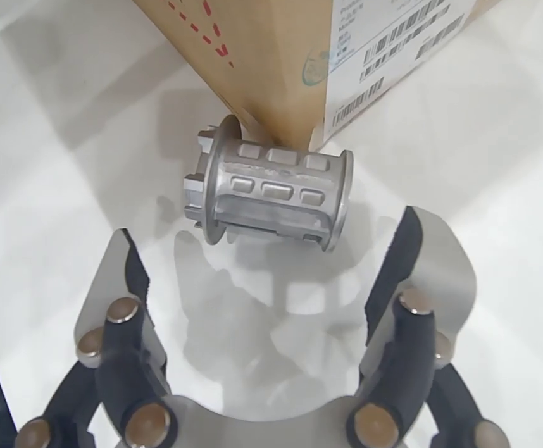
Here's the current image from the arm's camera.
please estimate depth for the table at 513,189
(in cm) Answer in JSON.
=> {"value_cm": 15}
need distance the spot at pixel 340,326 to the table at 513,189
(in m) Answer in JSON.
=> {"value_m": 0.11}
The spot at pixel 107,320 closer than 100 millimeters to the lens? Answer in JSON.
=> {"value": true}
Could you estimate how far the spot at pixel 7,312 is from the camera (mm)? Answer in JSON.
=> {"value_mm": 183}
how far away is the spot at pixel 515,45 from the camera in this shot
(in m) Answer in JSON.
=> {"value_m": 0.16}
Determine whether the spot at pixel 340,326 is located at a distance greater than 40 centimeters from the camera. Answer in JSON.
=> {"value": false}
